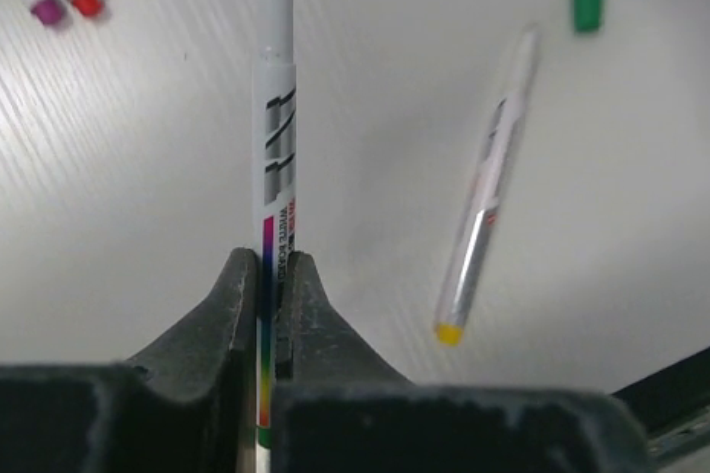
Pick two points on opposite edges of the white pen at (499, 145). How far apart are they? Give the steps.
Real size ~ 13.0 cm
Endpoints: (443, 343), (534, 26)
Apparent size = sqrt((534 - 443)**2 + (343 - 26)**2) = 330 px
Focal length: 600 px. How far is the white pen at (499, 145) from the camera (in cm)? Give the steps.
Depth = focal length * real size / apparent size = 600 * 13.0 / 330 = 23.6 cm
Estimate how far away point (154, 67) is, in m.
0.232
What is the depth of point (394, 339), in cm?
23.6
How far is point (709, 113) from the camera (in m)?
0.243
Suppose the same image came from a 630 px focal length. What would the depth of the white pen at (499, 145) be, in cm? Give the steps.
Depth = focal length * real size / apparent size = 630 * 13.0 / 330 = 24.8 cm
